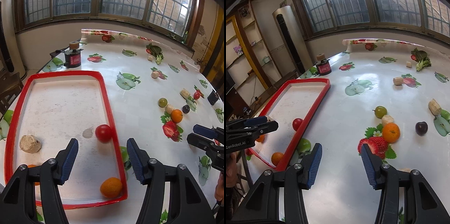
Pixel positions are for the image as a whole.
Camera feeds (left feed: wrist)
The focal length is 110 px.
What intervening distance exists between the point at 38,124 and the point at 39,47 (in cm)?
174.3

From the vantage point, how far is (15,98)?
0.20 metres

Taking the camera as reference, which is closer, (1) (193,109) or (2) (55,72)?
(2) (55,72)

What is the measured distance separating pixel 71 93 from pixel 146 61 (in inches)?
15.63

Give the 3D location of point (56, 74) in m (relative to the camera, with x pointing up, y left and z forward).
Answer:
(0.103, 0.151, 0.249)

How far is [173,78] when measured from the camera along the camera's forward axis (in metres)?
0.41

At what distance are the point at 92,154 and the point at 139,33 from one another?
54.71 inches

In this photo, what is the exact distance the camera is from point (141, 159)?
81 mm

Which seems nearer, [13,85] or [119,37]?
[119,37]

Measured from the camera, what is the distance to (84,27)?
39.45 inches

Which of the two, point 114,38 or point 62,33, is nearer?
point 114,38

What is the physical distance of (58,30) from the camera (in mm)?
995

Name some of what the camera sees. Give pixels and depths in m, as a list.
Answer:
- tray [104, 90]: 0.247 m

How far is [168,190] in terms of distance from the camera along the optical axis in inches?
5.90

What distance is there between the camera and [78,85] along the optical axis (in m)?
0.27

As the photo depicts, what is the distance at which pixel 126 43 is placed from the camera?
52.4 centimetres

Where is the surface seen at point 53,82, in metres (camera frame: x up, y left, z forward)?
(0.083, 0.163, 0.257)

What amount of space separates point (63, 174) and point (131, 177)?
0.467 ft
